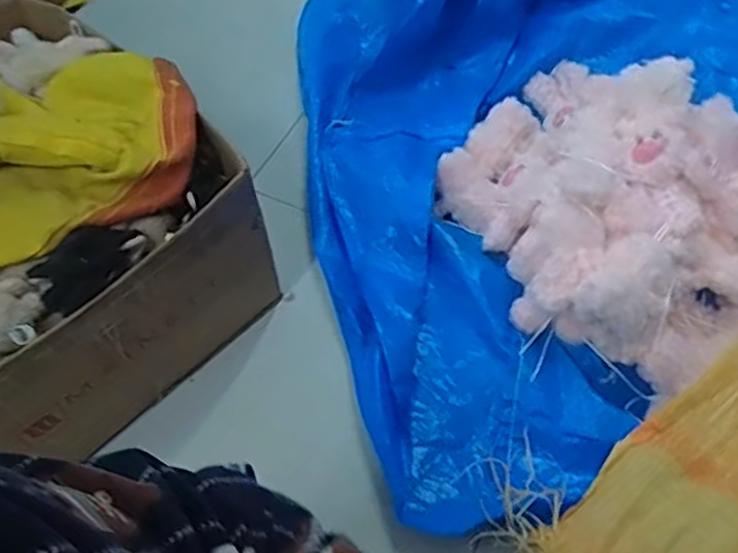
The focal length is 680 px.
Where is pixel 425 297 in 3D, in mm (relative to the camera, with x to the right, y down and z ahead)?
(85, 33, 1032)

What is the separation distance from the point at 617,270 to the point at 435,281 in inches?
10.11

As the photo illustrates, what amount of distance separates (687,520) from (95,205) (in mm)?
676

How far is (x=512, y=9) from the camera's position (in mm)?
1316

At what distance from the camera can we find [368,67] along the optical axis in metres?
1.234

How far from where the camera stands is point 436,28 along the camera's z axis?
1.293 m

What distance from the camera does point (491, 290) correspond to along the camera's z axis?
1.015 metres

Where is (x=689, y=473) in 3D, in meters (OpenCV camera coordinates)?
(0.221, 0.136, 0.468)

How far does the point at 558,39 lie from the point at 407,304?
585 mm

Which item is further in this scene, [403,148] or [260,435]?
[403,148]

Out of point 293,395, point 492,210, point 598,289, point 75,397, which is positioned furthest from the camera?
point 492,210

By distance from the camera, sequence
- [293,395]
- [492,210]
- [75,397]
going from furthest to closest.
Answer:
[492,210]
[293,395]
[75,397]

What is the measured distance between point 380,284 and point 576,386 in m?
0.323

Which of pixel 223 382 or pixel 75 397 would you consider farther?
pixel 223 382

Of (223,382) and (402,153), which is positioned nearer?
(223,382)

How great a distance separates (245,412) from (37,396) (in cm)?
30.2

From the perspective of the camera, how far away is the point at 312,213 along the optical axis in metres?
1.138

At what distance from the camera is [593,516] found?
0.473m

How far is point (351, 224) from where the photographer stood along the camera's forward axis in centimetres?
109.2

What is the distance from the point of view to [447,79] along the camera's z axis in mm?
1308

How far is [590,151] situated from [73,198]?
2.290ft

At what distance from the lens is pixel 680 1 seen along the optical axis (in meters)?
1.392

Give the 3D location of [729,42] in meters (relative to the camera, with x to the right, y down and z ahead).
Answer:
(0.686, -0.444, 1.338)
